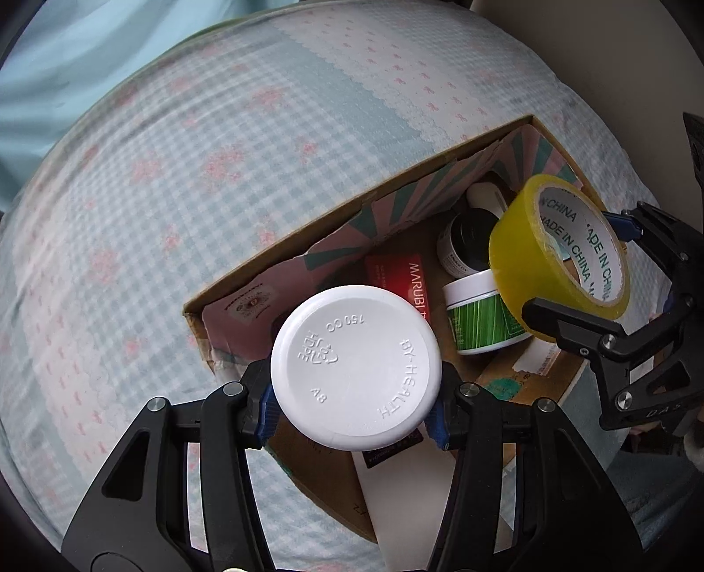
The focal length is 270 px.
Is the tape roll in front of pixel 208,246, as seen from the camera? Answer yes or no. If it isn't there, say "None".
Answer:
yes
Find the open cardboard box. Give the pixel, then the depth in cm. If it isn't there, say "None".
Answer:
352,207, 14 centimetres
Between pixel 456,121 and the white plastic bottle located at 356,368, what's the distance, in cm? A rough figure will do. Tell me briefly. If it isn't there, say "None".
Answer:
roughly 35 centimetres
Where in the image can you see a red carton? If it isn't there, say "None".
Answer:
405,281
